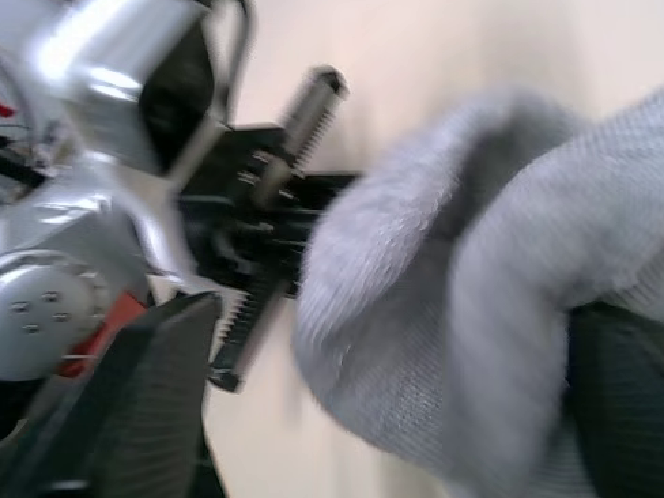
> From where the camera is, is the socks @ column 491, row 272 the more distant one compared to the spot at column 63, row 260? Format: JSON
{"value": false}
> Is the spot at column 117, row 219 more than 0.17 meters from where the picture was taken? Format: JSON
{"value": true}
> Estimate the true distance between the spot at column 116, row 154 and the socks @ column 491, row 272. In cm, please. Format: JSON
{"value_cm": 13.3}
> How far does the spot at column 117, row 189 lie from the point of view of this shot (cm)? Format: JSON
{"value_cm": 18.8}
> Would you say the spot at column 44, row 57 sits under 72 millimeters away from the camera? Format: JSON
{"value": false}
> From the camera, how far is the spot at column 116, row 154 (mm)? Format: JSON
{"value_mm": 170}
